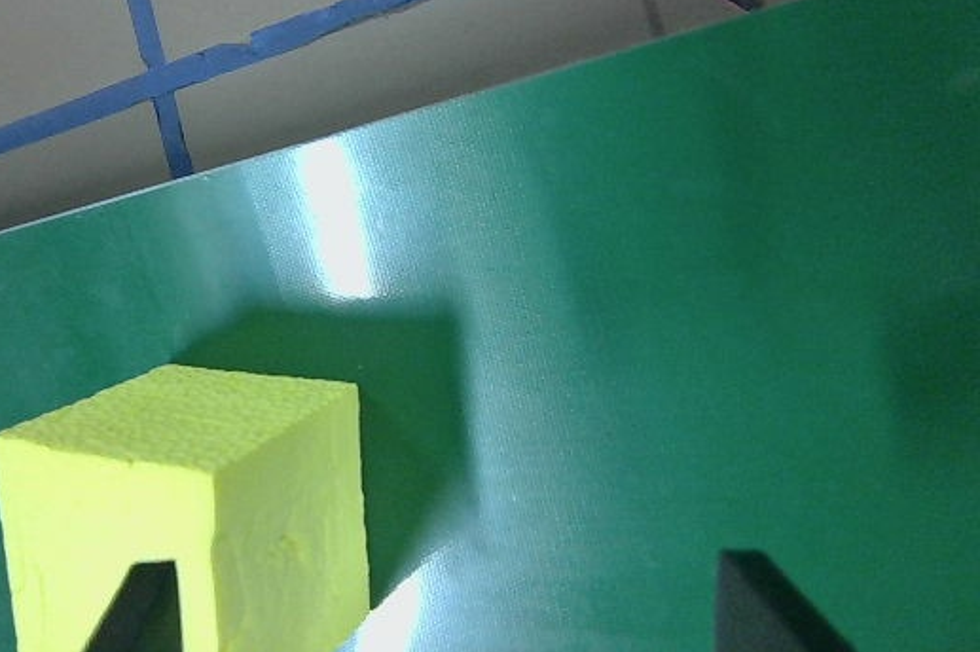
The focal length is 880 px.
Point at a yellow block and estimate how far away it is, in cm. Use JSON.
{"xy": [186, 531], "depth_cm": 18.0}
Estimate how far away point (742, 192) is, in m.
0.175
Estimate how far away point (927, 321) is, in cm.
16.5
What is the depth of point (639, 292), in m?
0.187
